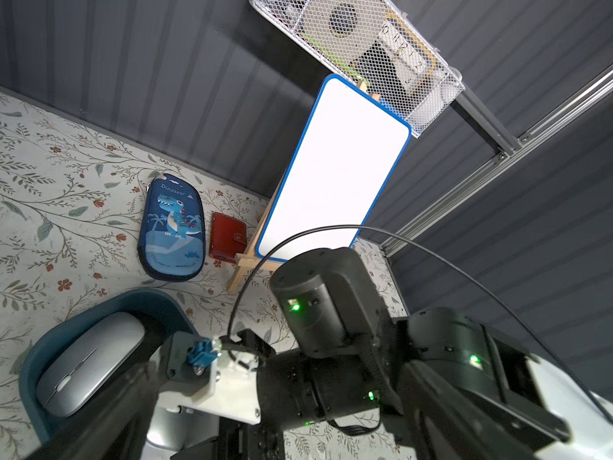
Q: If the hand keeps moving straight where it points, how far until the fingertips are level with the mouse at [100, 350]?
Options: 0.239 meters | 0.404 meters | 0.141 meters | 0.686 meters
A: 0.141 meters
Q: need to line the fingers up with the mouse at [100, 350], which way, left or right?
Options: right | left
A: left
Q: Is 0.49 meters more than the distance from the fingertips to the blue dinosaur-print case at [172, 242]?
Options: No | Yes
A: Yes
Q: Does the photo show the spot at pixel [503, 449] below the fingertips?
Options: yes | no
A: yes
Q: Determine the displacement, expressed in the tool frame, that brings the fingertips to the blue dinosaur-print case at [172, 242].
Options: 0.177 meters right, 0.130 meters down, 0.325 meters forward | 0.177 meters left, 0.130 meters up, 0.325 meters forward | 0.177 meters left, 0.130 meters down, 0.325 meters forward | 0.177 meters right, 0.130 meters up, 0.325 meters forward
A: 0.177 meters left, 0.130 meters down, 0.325 meters forward
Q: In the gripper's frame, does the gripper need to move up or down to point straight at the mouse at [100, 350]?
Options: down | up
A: down
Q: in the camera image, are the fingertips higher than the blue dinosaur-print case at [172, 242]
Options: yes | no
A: no
